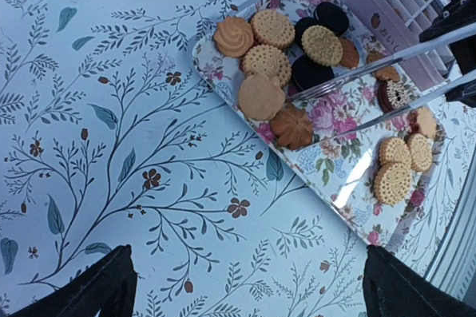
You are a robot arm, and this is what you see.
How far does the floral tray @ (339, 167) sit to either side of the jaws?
Best guess: 8.9 centimeters right.
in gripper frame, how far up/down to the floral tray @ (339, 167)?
It's 6.0 centimeters down in the gripper's frame.
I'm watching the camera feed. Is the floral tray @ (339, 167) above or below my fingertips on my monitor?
In the image, the floral tray @ (339, 167) is above the fingertips.
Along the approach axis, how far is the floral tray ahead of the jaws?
About 15.5 centimeters, forward only.
